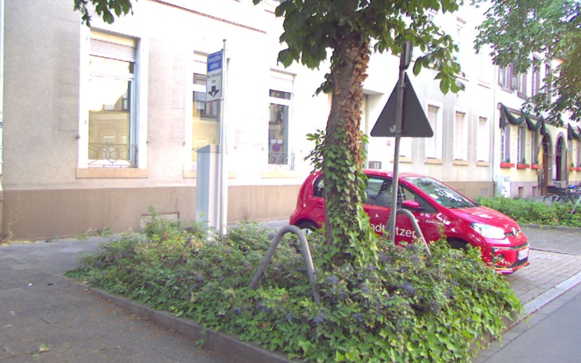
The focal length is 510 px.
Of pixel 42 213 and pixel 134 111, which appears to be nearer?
pixel 42 213

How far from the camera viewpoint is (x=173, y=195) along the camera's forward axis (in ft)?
33.4

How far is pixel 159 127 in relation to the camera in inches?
391

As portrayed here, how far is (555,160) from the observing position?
32378 millimetres

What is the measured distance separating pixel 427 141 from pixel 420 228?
13.5 meters

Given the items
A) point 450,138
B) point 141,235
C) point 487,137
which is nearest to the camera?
point 141,235

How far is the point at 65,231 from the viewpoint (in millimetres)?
8419

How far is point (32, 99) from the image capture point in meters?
7.97

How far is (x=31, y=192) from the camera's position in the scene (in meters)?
7.96

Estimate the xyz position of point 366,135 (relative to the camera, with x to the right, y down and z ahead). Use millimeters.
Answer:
(730, -438, 5045)

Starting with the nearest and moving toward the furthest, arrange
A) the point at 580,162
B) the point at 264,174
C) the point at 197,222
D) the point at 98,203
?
the point at 197,222, the point at 98,203, the point at 264,174, the point at 580,162

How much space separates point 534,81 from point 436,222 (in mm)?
25004

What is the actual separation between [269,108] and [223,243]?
29.7 feet

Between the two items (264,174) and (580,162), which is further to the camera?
(580,162)

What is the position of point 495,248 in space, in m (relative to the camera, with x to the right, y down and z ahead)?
(2.58, 0.82, 6.76)

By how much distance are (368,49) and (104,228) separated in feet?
20.6

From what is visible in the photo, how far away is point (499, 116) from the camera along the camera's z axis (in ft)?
79.7

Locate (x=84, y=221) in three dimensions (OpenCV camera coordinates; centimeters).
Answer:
(-365, 68, 869)

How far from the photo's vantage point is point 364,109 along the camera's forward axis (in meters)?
4.66

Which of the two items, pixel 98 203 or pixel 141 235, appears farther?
pixel 98 203

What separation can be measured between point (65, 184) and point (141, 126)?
1.89 m

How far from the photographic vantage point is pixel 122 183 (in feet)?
30.7

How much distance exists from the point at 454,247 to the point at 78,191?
6.17m
